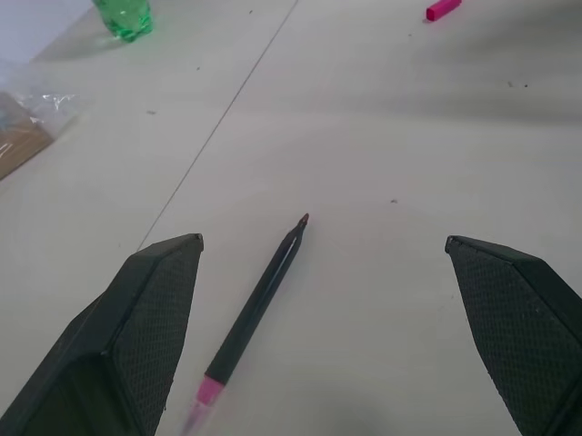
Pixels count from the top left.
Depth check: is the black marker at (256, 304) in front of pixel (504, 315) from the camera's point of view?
no
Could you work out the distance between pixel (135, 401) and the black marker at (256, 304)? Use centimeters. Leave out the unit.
12.0
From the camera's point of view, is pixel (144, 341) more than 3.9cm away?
yes
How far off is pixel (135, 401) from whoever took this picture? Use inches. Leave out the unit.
2.4
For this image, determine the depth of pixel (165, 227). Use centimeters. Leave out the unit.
25.3
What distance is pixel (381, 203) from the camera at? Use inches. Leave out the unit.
8.0
